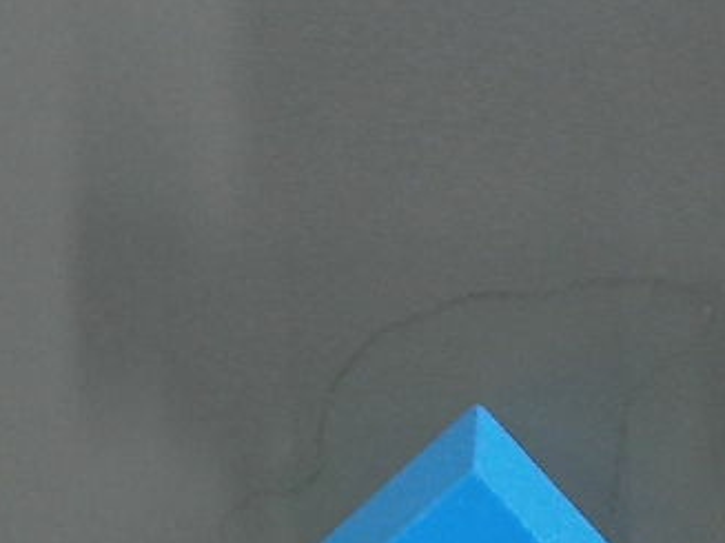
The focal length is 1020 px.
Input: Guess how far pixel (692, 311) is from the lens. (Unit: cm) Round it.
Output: Approximately 20 centimeters.
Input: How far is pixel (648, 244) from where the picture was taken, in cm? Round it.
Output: Approximately 20 centimeters.
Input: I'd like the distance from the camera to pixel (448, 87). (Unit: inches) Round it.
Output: Approximately 8 inches.
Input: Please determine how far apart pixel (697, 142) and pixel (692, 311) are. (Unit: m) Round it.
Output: Approximately 0.03 meters.
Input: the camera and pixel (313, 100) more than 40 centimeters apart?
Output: Nope.
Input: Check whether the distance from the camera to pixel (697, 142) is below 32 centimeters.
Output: Yep.
